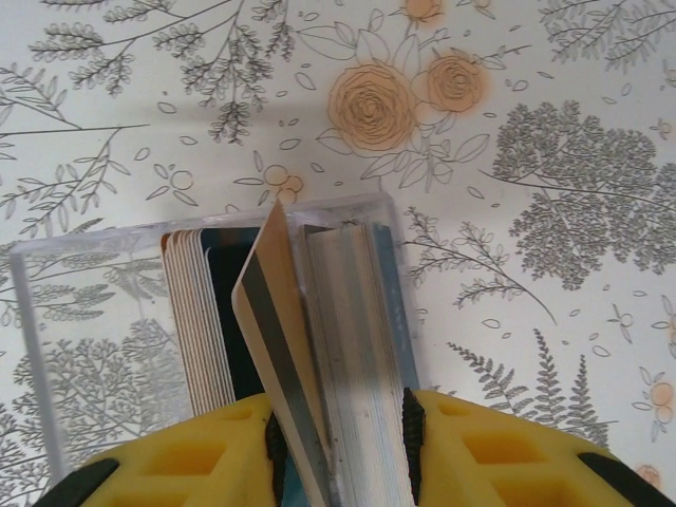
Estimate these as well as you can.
If I'm looking through this camera, how far away is the point at (x=526, y=409), in inches? Answer: Roughly 7.4 inches
Say how far the point at (x=151, y=19) is from the point at (x=394, y=35). I need it in inches. Answer: Roughly 4.0 inches
Checking: how far is the box at (x=63, y=317) from my camera right now, in inches? Answer: Roughly 6.0 inches
Pick the farther one: the point at (x=463, y=66) or the point at (x=91, y=156). Answer: The point at (x=463, y=66)
Is it the case that the point at (x=240, y=425) is closer to the camera than the point at (x=151, y=19)? Answer: Yes
What depth would a depth sensor at the camera report for the point at (x=394, y=35), in inches? Answer: Roughly 7.2 inches
